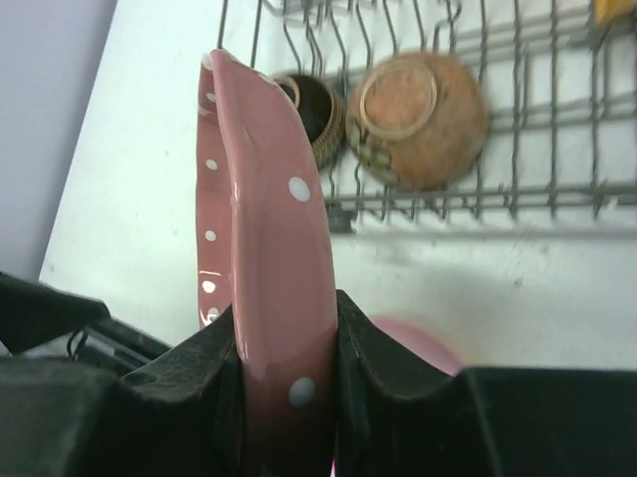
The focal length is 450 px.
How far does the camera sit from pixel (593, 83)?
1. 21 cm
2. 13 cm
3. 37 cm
3. 37 cm
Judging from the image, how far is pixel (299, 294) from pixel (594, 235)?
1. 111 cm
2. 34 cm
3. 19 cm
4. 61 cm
2. 34 cm
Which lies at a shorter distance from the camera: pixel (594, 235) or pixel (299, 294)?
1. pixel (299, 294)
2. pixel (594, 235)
1. pixel (299, 294)
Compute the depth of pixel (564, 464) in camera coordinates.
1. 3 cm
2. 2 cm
1. 3 cm
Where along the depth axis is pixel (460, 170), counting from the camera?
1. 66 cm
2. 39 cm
2. 39 cm
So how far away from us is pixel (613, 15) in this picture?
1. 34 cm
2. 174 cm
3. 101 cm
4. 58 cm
1. 34 cm
